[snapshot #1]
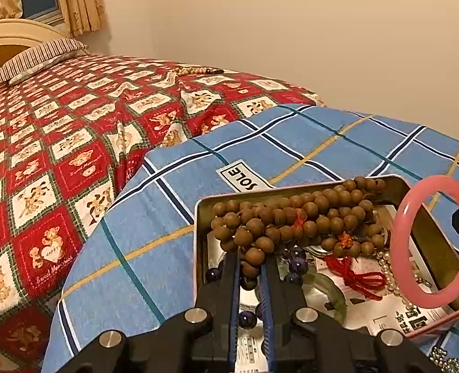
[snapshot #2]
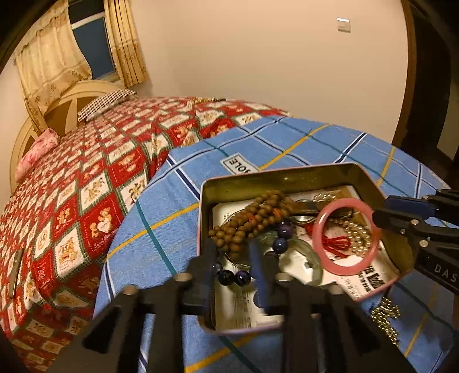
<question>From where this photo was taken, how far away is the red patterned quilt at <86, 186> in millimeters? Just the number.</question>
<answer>294</answer>
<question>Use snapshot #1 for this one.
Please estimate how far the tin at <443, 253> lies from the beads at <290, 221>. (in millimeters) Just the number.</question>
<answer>158</answer>
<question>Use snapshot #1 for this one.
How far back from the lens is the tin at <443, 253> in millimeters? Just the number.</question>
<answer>172</answer>
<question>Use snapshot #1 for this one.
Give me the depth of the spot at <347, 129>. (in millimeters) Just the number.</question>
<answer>363</answer>
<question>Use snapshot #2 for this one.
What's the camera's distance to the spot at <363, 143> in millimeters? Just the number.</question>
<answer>269</answer>
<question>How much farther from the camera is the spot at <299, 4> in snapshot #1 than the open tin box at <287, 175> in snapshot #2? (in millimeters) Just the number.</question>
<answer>951</answer>
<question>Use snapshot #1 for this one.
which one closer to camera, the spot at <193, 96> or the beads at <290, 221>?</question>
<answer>beads at <290, 221></answer>
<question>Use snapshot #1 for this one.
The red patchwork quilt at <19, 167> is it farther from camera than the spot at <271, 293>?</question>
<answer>yep</answer>
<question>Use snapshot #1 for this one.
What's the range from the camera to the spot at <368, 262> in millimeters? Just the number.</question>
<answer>216</answer>
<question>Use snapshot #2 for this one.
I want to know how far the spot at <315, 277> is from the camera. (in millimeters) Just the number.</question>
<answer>141</answer>
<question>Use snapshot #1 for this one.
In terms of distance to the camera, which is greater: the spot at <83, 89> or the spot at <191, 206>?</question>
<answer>spot at <83, 89></answer>
